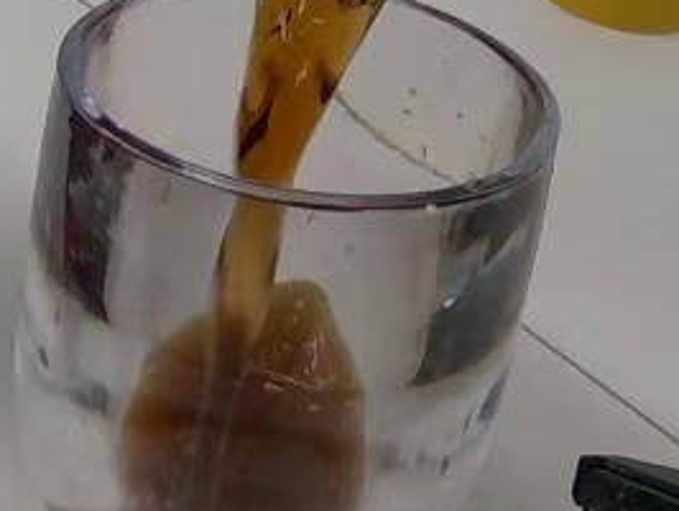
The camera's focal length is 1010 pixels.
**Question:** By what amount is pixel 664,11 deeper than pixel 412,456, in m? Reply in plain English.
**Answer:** Relative to the camera, pixel 664,11 is deeper than pixel 412,456 by 0.465 m.

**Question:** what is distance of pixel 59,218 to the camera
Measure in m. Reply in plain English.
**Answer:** Along the camera's viewing axis, pixel 59,218 is 0.123 m out.

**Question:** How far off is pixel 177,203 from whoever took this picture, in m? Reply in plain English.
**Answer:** Pixel 177,203 has a depth from the camera of 0.113 m.

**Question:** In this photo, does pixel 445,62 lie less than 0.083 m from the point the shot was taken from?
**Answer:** Nope

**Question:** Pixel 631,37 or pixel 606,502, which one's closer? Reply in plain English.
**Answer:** Weighing pixel 606,502 against pixel 631,37 for camera distance, the nearer is pixel 606,502.

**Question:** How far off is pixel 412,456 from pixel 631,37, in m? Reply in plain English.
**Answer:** The distance separating pixel 631,37 and pixel 412,456 is roughly 0.500 m.

